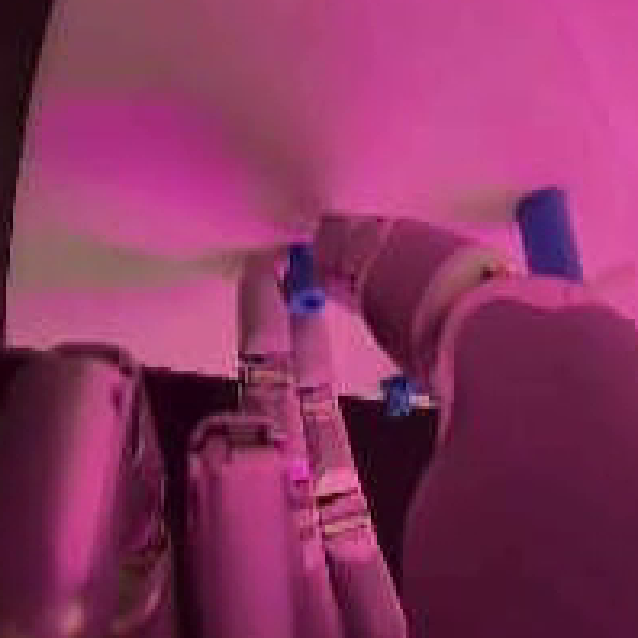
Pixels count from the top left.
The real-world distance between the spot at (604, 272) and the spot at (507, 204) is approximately 0.079 m.
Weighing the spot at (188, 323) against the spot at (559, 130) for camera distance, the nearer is the spot at (559, 130).
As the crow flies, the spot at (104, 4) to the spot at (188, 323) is 0.123 m.
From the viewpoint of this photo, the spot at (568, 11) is 0.074 m away.
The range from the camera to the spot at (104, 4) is 0.071 m.
